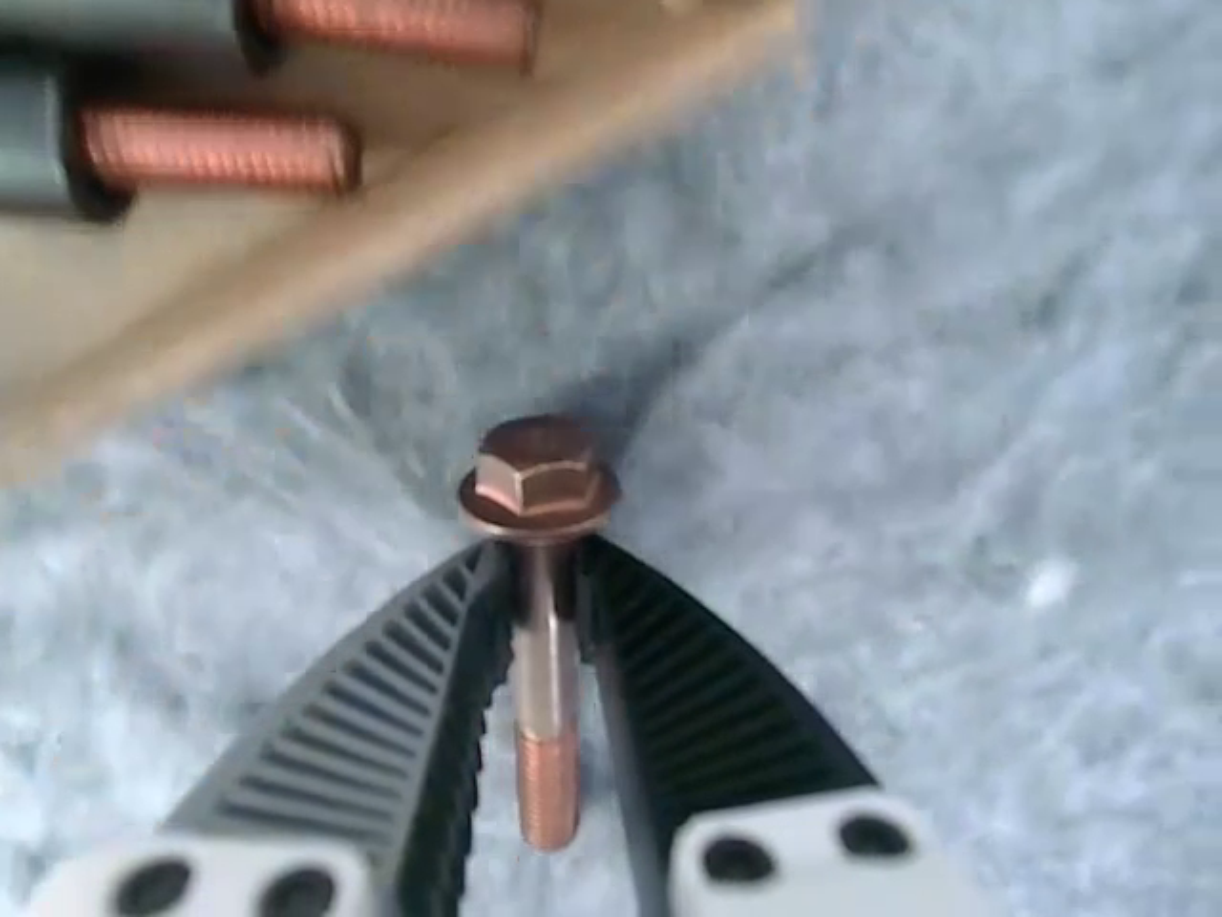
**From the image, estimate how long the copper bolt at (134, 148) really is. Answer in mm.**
29

